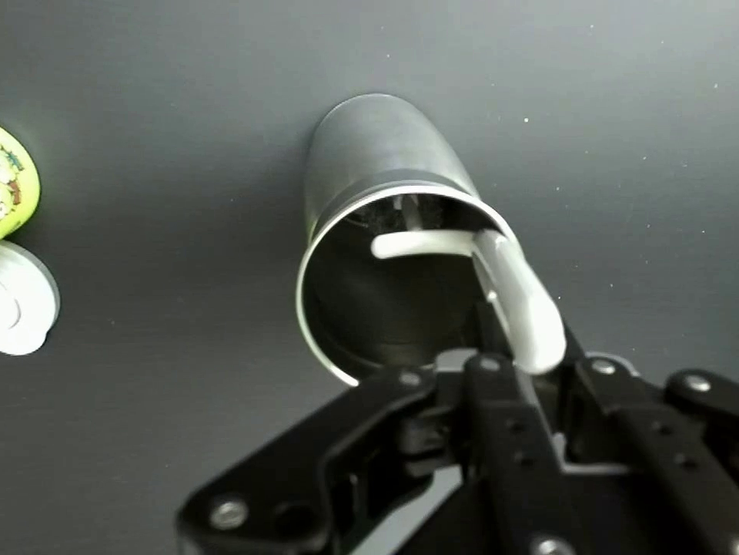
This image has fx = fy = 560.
Which of the spot at pixel (589, 331) or the utensil @ (522, 308) is the shorter distance from the camera? -> The utensil @ (522, 308)
How far away does the spot at pixel (634, 198) sit from the point where this was shot? -> 43.4 centimetres
In this picture, how far from the camera is the spot at pixel (15, 178)? -> 37.9 centimetres
How far is the spot at pixel (422, 75) from where the picture was taken? -> 39.0 centimetres
Can you tell me whether the spot at pixel (232, 166) or the spot at pixel (70, 462) is closer to the camera? -> The spot at pixel (232, 166)
